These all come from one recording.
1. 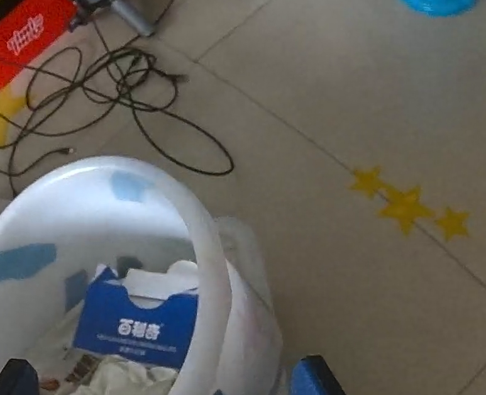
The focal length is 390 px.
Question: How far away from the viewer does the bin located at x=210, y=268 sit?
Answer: about 8.4in

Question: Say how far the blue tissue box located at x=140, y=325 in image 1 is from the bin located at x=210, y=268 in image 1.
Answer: about 3.4in

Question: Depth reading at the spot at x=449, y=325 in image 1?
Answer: about 16.0in

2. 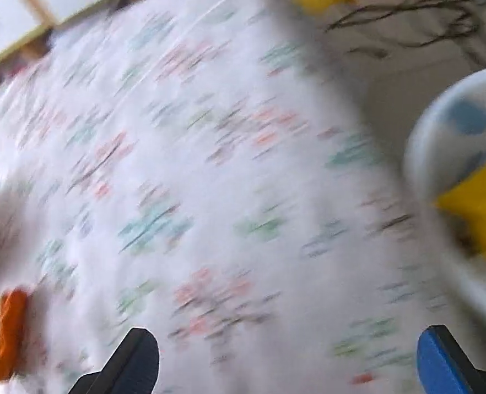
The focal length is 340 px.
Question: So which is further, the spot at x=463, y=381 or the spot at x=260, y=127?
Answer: the spot at x=260, y=127

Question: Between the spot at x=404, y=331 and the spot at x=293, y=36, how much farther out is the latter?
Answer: about 3.9in

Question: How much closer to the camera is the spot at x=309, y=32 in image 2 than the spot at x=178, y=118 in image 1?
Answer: 13.5in

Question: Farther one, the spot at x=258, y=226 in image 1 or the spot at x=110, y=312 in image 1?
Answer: the spot at x=258, y=226 in image 1

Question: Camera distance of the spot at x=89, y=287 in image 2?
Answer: about 9.3in

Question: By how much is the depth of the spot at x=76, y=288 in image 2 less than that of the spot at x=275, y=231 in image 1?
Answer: 10.3in

